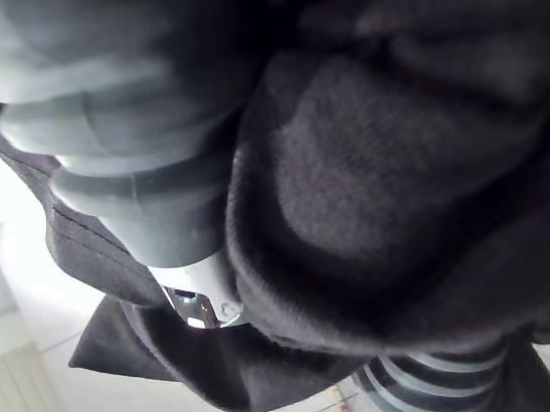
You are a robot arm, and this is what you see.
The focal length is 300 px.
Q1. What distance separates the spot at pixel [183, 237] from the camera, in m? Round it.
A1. 0.06 m

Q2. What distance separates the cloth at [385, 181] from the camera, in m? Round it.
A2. 0.06 m

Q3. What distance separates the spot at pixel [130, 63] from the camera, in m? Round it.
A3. 0.05 m

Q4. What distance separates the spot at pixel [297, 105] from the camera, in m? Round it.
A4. 0.06 m

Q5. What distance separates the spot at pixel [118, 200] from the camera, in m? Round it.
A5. 0.05 m

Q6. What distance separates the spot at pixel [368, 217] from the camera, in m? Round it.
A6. 0.06 m

